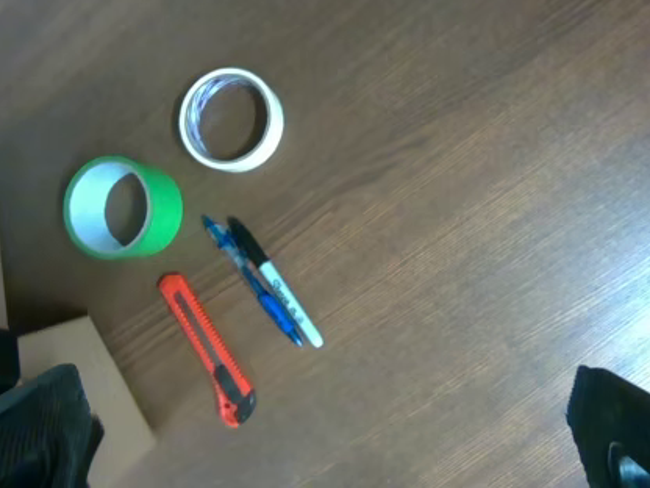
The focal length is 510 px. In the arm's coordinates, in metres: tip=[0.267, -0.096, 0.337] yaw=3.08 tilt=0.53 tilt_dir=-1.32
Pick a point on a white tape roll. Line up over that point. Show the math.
White tape roll: pixel (228, 75)
Spot straight below the gripper: (406, 275)
Error right in the image ~ -0.157 m
Error up in the image ~ 0.178 m
Image right, in the arm's axes = (cos(yaw), sin(yaw)) = (cos(3.08), sin(3.08)) = (-0.998, 0.062)
Image up, in the arm's axes = (-sin(yaw), cos(yaw)) = (-0.062, -0.998)
Move = error right * image right + error up * image up = -0.157 * (-0.998, 0.062) + 0.178 * (-0.062, -0.998) = (0.146, -0.187) m
Target = tip + move = (0.267, -0.096) + (0.146, -0.187) = (0.413, -0.283) m
Length of the move = sqrt(0.146**2 + (-0.187)**2) = 0.237 m
Lined up before moving (within 0.02 m)? 0.237 >= 0.02, so no
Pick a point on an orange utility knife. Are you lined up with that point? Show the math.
Orange utility knife: pixel (235, 391)
Spot straight below the gripper: (406, 275)
Error right in the image ~ -0.150 m
Error up in the image ~ -0.103 m
Image right, in the arm's axes = (cos(yaw), sin(yaw)) = (cos(3.08), sin(3.08)) = (-0.998, 0.062)
Image up, in the arm's axes = (-sin(yaw), cos(yaw)) = (-0.062, -0.998)
Move = error right * image right + error up * image up = -0.150 * (-0.998, 0.062) + (-0.103) * (-0.062, -0.998) = (0.156, 0.093) m
Target = tip + move = (0.267, -0.096) + (0.156, 0.093) = (0.423, -0.003) m
Length of the move = sqrt(0.156**2 + 0.093**2) = 0.182 m
Lined up (within 0.02 m)? 0.182 >= 0.02, so no
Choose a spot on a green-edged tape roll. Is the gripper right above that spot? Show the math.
Green-edged tape roll: pixel (92, 183)
Spot straight below the gripper: (406, 275)
Error right in the image ~ -0.285 m
Error up in the image ~ 0.081 m
Image right, in the arm's axes = (cos(yaw), sin(yaw)) = (cos(3.08), sin(3.08)) = (-0.998, 0.062)
Image up, in the arm's axes = (-sin(yaw), cos(yaw)) = (-0.062, -0.998)
Move = error right * image right + error up * image up = -0.285 * (-0.998, 0.062) + 0.081 * (-0.062, -0.998) = (0.279, -0.099) m
Target = tip + move = (0.267, -0.096) + (0.279, -0.099) = (0.546, -0.195) m
Length of the move = sqrt(0.279**2 + (-0.099)**2) = 0.296 m
Lined up (within 0.02 m)? 0.296 >= 0.02, so no
